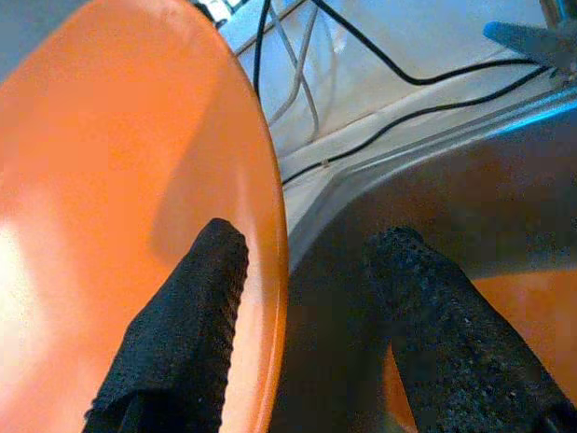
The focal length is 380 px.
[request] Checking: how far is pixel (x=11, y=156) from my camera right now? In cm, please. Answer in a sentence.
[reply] I'd estimate 18.4 centimeters.
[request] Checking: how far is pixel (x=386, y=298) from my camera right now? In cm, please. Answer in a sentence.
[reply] I'd estimate 9.2 centimeters.
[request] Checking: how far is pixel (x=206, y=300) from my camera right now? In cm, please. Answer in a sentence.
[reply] I'd estimate 6.8 centimeters.
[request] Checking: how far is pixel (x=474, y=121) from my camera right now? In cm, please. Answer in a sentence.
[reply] I'd estimate 35.6 centimeters.
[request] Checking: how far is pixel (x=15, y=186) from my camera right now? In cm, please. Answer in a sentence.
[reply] I'd estimate 17.9 centimeters.
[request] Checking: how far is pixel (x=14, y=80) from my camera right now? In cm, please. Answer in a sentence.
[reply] I'd estimate 18.8 centimeters.
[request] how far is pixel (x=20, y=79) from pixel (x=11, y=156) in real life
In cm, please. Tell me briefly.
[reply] About 4.0 centimeters, straight-line.
